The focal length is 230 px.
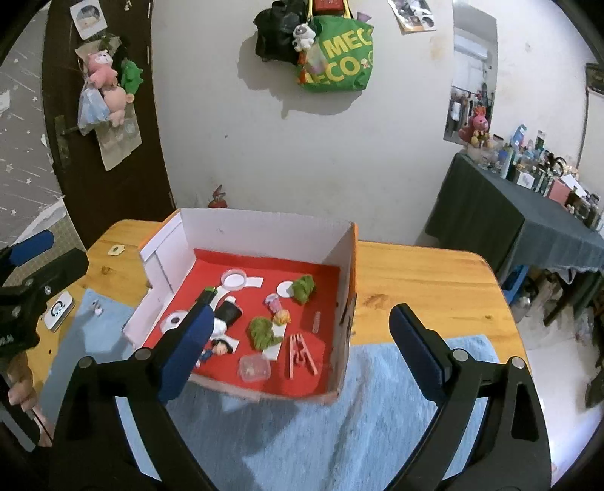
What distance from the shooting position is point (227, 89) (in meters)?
1.039

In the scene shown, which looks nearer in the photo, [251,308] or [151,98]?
[251,308]

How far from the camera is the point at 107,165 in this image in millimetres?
879

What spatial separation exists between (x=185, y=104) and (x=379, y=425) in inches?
62.64

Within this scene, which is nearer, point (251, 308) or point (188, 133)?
point (251, 308)

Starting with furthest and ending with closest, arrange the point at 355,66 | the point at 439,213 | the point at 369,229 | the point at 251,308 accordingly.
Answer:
the point at 369,229 > the point at 439,213 > the point at 355,66 > the point at 251,308

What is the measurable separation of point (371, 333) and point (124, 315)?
15.39 inches

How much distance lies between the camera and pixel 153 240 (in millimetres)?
283

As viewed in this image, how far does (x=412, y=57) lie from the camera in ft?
2.530

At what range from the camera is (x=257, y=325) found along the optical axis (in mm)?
271

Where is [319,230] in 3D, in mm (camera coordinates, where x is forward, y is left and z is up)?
(324, -26, 15)

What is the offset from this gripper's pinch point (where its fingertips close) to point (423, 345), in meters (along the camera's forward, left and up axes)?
(-0.057, -0.045, -0.003)

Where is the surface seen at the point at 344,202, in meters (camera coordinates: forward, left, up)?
(1.361, -0.263, 0.228)

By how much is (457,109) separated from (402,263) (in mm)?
1072

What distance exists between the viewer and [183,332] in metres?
0.079

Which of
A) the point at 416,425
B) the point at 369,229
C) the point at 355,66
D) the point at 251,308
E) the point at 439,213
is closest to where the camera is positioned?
the point at 416,425

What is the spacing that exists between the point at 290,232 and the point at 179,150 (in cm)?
139.0

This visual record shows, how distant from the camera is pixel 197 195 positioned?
1524 millimetres

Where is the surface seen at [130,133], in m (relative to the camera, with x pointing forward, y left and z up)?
(0.983, 0.987, 0.625)

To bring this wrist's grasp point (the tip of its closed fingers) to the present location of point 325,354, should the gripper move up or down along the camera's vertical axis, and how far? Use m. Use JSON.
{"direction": "down", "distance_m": 0.103}

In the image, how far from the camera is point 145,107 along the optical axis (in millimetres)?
1045

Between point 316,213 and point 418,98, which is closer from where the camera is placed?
point 418,98

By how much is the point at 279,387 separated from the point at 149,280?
0.230m

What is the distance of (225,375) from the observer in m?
0.235

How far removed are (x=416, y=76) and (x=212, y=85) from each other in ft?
3.566

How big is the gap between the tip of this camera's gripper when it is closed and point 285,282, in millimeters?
236

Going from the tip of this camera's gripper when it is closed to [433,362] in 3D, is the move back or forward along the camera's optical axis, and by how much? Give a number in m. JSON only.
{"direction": "back", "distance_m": 0.066}
